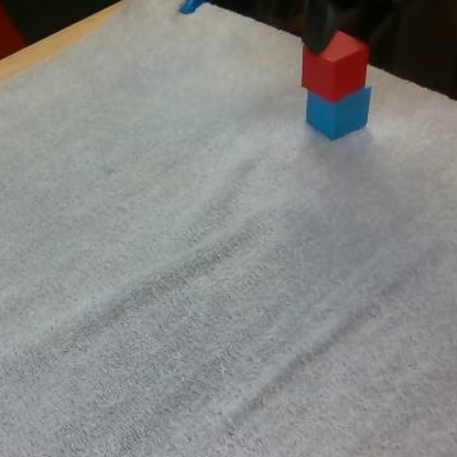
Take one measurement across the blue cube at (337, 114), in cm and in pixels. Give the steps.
Physical size: about 5.3 cm
Edges: (306, 117), (367, 112)
Size in the image = sqrt((367 - 306)^2 + (117 - 112)^2) = 61 px
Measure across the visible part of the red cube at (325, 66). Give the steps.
Physical size: about 5.3 cm
Edges: (302, 65), (366, 68)
Size in the image = sqrt((366 - 302)^2 + (68 - 65)^2) = 64 px
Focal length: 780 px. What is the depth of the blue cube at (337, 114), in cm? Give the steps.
Distance from the camera = focal length * physical size / size in the image = 780 * 5.3 / 61 = 67.8 cm
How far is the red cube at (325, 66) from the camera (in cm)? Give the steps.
Distance from the camera = focal length * physical size / size in the image = 780 * 5.3 / 64 = 64.6 cm
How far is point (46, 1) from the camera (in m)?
1.199
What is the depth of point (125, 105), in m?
0.752
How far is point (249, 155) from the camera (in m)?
0.686
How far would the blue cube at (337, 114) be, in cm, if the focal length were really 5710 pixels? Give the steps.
Distance from the camera = focal length * physical size / size in the image = 5710 * 5.3 / 61 = 496.1 cm
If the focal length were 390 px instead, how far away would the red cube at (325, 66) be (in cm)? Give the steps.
Distance from the camera = focal length * physical size / size in the image = 390 * 5.3 / 64 = 32.3 cm
